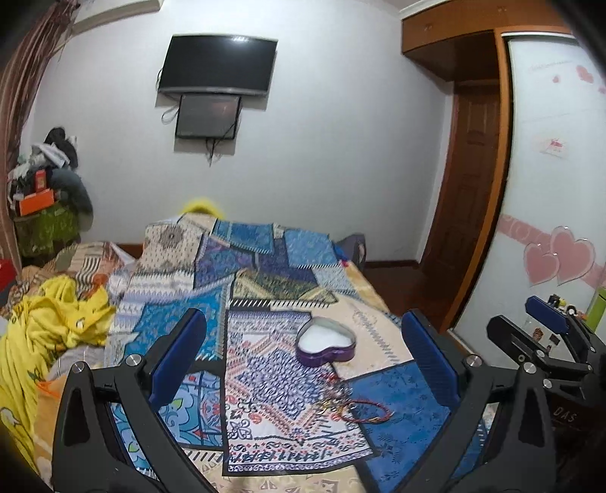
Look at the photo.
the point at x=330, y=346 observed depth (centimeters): 35.8
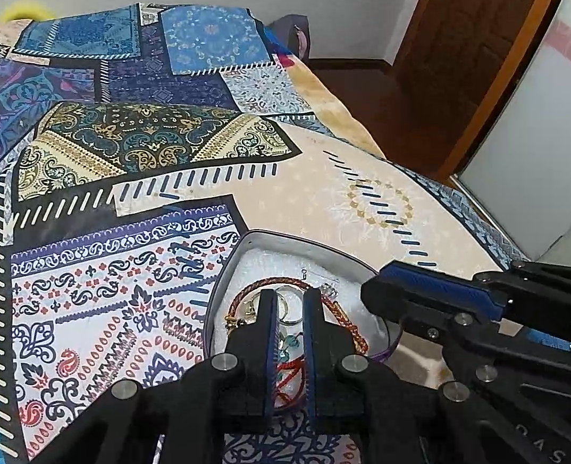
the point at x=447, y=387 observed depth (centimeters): 6.5
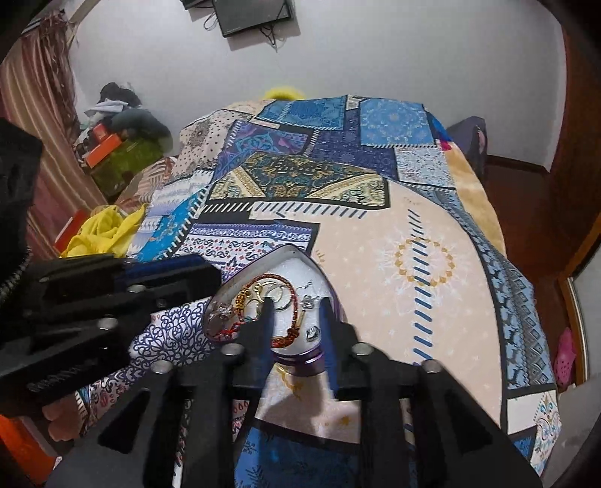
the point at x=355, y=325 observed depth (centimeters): 15.3
